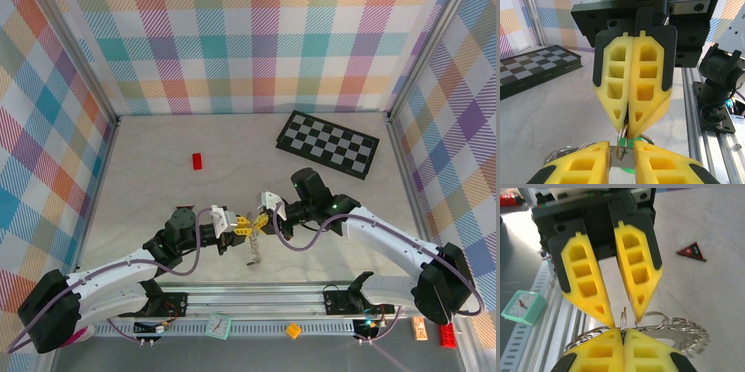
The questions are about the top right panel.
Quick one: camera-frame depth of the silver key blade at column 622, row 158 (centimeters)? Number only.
9.9

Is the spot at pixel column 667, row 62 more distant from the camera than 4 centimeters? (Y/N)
Y

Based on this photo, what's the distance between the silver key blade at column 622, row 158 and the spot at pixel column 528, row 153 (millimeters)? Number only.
266

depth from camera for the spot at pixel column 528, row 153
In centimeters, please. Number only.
28.4

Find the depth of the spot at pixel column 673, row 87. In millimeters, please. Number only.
469

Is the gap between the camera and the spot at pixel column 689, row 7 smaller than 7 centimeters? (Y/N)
N

